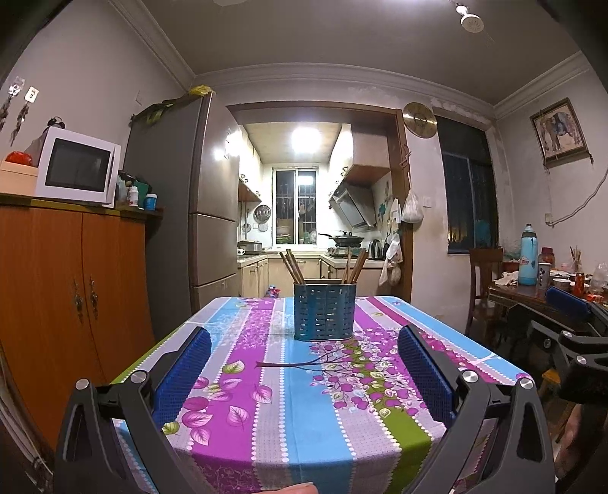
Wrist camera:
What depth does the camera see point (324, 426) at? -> 0.249 m.
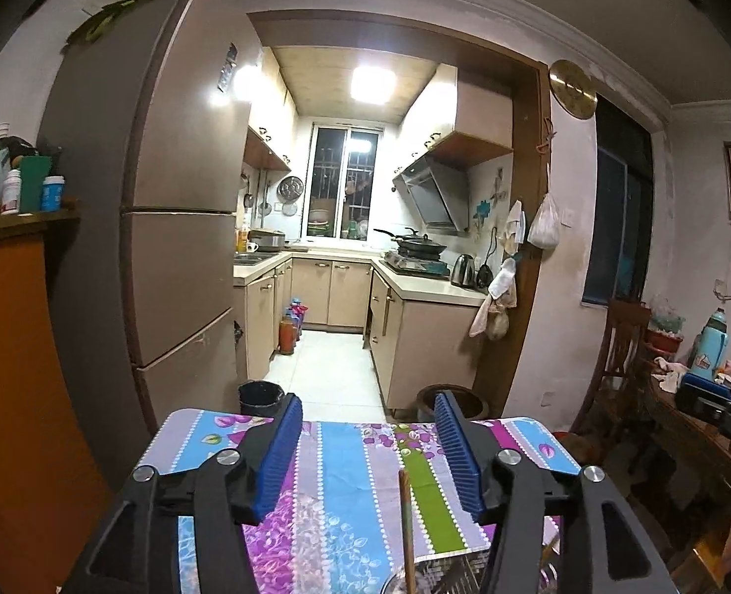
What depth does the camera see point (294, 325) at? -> 2.500 m.
